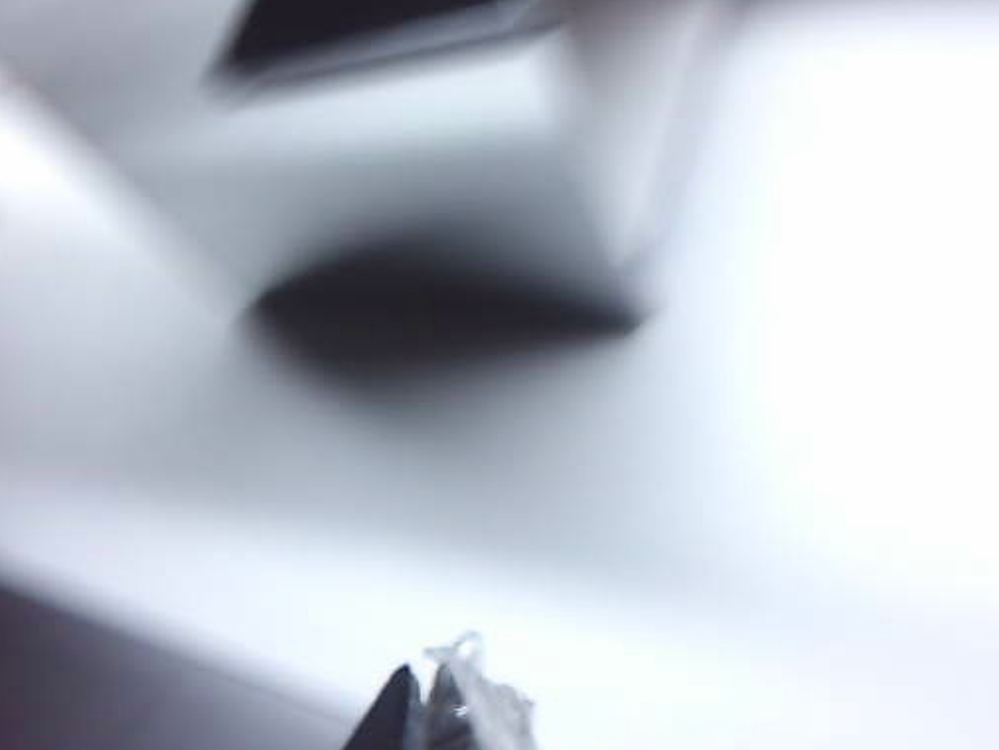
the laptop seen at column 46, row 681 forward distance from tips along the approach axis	0.155 meters
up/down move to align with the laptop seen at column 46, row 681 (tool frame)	down 0.215 meters
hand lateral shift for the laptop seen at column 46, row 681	left 0.171 meters
